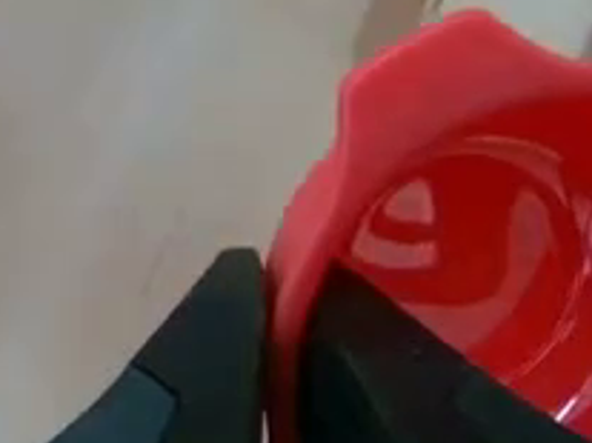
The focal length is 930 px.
> I need to know which is nearer the camera, the spot at <527, 438> or the spot at <447, 284>.
spot at <527, 438>
> camera to the spot at <127, 121> longer than camera to the spot at <273, 301>?
yes
> When you look at this picture and think about how far things are from the camera, which would you say is nearer, the spot at <453, 150> or the spot at <293, 95>?
spot at <453, 150>
> I need the actual distance from the spot at <527, 438> to the spot at <293, 95>, not the on-screen one. [centimeters] Digits only.
12.6
